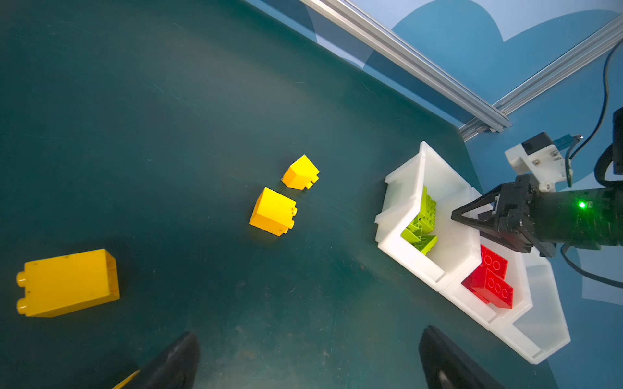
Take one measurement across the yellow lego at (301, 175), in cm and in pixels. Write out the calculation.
True span ≈ 4.2 cm
Edge pixels: (288, 187), (313, 165)
Apparent span = √((313 − 288)² + (187 − 165)²) = 33 px
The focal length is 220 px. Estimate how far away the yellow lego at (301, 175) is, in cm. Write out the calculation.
Distance = focal length × true span ÷ apparent span = 220 × 4.2 ÷ 33 = 28.0 cm
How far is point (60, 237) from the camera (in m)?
0.171
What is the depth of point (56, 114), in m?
0.198
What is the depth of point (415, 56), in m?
0.452
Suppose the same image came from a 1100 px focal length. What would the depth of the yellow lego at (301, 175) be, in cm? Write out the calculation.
Distance = focal length × true span ÷ apparent span = 1100 × 4.2 ÷ 33 = 140.0 cm
